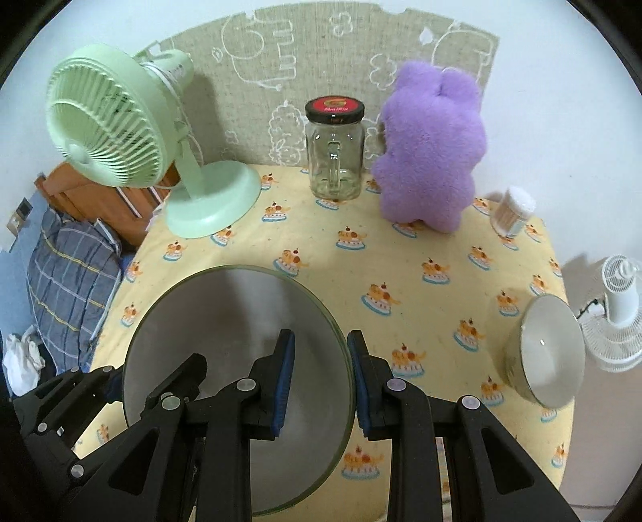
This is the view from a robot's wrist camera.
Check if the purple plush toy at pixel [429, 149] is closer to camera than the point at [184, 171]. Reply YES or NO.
YES
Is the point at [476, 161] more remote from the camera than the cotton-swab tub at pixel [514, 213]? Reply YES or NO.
NO
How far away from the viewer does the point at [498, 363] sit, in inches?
8.7
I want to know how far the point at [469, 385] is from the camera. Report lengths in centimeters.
21.4
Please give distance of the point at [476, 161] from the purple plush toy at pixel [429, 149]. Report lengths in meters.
0.064
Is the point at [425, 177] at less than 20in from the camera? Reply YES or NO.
YES
